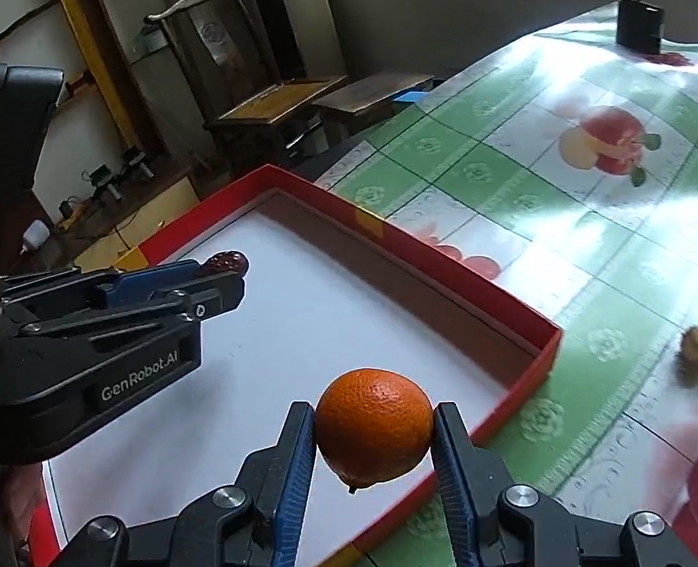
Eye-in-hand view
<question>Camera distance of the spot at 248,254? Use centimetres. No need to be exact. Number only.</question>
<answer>30</answer>
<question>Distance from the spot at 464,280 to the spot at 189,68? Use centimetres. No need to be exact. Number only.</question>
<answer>161</answer>
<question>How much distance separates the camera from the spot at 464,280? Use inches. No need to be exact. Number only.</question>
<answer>8</answer>
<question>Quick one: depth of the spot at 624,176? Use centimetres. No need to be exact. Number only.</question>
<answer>27</answer>
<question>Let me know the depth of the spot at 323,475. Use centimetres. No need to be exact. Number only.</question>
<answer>17</answer>
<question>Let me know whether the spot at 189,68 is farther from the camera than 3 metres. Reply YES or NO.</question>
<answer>NO</answer>
